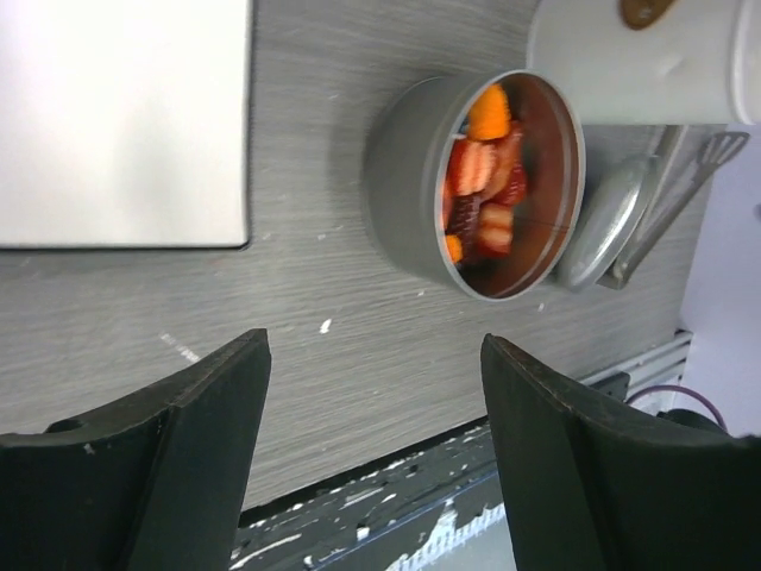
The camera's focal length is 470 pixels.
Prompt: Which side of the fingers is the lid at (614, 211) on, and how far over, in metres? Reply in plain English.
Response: Maybe 0.207 metres right.

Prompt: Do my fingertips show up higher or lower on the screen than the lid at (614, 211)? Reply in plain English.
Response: In the photo, the fingertips appear lower than the lid at (614, 211).

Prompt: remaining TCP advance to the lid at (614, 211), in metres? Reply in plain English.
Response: Approximately 0.230 metres.

